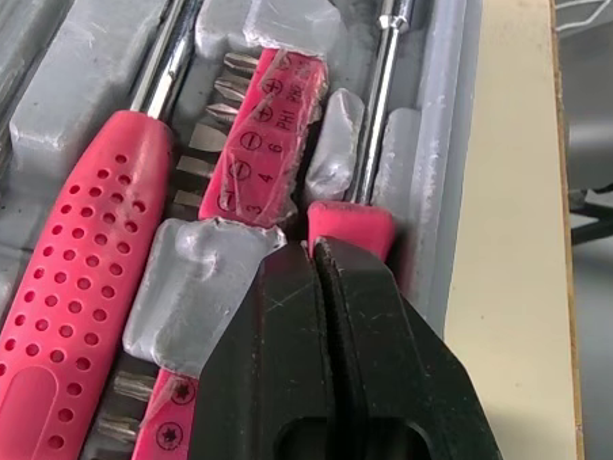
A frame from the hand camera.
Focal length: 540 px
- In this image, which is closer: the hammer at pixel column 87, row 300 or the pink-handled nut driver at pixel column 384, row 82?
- The hammer.
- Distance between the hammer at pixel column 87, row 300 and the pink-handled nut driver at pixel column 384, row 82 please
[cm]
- 8.5 centimeters.
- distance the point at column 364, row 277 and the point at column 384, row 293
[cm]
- 0.6 centimeters.
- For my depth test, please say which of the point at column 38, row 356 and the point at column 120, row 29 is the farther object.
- The point at column 120, row 29.
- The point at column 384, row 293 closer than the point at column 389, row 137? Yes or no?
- Yes.
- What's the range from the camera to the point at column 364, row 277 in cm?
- 7.9 centimeters.
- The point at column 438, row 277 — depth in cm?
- 11.3 centimeters.
